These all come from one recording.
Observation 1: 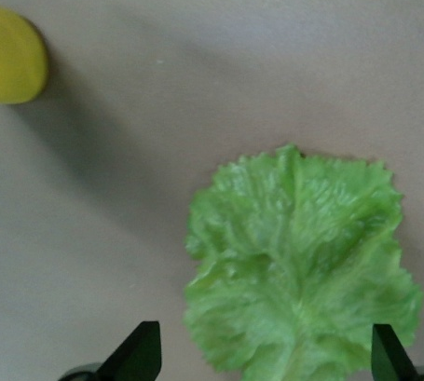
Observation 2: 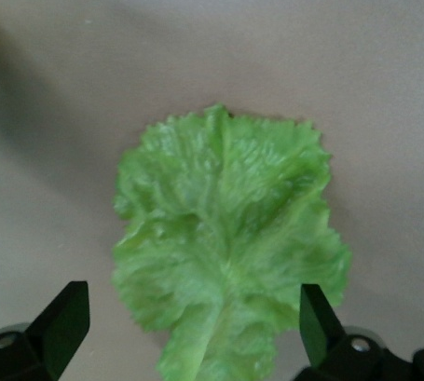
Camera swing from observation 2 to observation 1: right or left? Left
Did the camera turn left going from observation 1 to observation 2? No
